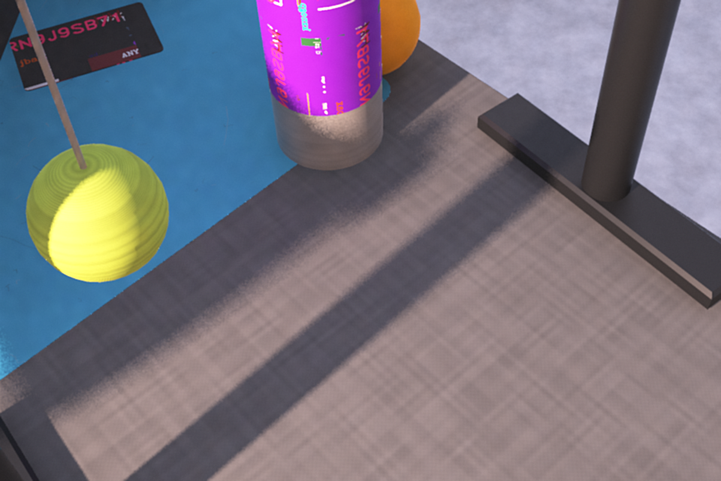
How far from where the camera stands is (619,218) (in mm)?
474

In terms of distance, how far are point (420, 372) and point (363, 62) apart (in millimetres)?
154

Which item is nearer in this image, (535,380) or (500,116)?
(535,380)

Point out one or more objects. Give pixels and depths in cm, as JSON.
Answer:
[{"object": "ball", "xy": [98, 213], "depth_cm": 25.8}]

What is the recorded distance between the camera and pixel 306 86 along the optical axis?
0.47 metres

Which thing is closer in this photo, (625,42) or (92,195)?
(92,195)

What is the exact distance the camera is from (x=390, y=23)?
1.717 ft

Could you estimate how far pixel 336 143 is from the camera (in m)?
0.50

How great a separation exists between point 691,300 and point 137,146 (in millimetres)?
304

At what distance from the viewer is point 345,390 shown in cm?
43.2

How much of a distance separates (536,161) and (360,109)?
0.10m

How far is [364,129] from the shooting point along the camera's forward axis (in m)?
0.51

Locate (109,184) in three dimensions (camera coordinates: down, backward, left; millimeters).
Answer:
(-15, -260, 68)

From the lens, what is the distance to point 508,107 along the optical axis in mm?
527

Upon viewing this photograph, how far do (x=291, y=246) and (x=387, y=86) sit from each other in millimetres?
129

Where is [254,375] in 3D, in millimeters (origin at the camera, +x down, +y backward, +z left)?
(62, -438, 49)

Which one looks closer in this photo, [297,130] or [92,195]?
[92,195]

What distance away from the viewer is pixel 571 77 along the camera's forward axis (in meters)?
1.92
